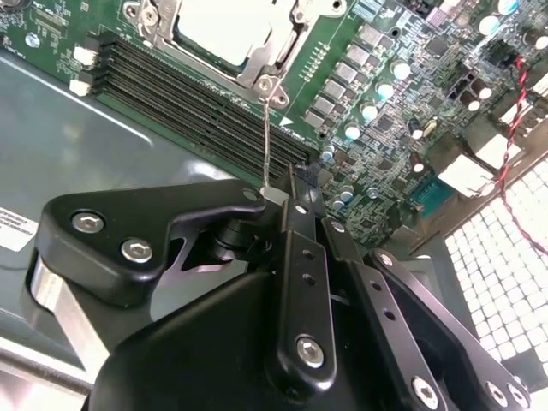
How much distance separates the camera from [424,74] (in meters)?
0.177

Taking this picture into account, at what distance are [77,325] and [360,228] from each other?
20.2 cm

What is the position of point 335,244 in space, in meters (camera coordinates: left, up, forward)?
(-0.021, -0.014, 0.115)

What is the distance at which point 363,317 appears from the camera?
84 mm

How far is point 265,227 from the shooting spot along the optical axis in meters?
0.116

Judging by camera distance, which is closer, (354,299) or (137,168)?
(354,299)

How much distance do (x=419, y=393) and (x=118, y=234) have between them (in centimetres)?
6.9

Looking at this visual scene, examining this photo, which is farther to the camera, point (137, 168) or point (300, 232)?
point (137, 168)

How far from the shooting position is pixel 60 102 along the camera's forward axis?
0.683 feet

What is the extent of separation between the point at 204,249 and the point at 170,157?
125mm

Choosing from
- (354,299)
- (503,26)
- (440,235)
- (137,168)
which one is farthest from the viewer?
(137,168)

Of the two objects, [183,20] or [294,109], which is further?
[294,109]

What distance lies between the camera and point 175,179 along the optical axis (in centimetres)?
21.6

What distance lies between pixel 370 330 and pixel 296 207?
57 mm

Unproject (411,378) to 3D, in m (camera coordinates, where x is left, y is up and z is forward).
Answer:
(-0.027, -0.035, 0.066)

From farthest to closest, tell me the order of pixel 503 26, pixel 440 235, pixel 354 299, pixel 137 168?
1. pixel 137 168
2. pixel 440 235
3. pixel 503 26
4. pixel 354 299

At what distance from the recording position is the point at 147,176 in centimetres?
21.7

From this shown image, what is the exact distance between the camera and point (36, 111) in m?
0.212

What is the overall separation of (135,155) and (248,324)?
17.4 centimetres

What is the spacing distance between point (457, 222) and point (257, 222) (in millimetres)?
129

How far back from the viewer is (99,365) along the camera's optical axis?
64 millimetres

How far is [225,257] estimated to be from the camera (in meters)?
0.112

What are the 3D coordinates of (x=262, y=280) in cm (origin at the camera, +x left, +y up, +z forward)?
(0.3, -2.0, 8.8)
